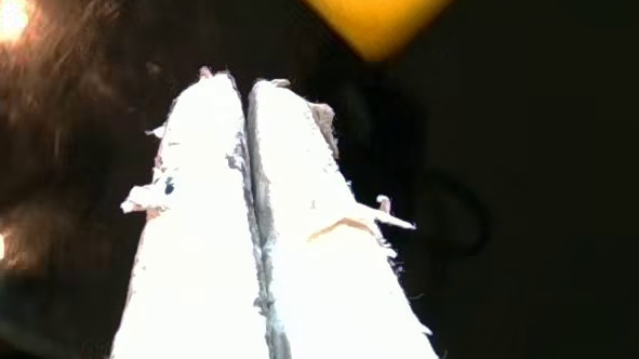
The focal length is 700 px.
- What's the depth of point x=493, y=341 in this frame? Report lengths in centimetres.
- About 28.6 cm from the camera.
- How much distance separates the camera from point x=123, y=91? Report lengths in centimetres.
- It's 28.2 cm away.
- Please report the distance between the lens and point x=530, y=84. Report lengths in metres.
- Roughly 0.273 m.
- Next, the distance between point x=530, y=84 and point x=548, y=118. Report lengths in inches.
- Best guess: 0.5 in.
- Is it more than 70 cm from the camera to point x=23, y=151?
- No
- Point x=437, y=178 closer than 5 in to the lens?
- No
